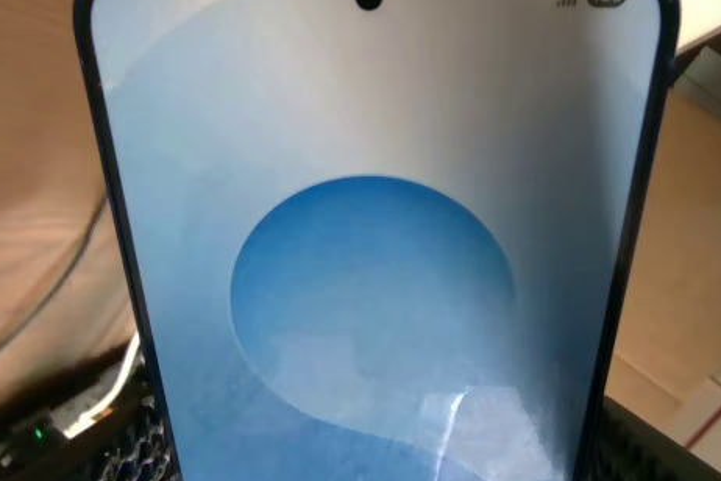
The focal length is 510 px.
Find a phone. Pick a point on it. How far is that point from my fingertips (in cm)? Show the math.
Where the fingertips would meet: at (373, 422), depth ≈ 9.5 cm
Phone: at (376, 124), depth ≈ 6.9 cm
Ahead = object depth − fingertip depth = 6.9 − 9.5 = -2.6 cm
Right of the fingertips ≈ 0.1 cm
Down from the fingertips ≈ -5.0 cm
Distance = √(ahead² + right² + down²) = √((-2.6)² + 0.1² + (-5.0)²) = 5.6 cm
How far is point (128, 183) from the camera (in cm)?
7.3
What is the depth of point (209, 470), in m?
0.09
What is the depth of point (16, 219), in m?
0.31
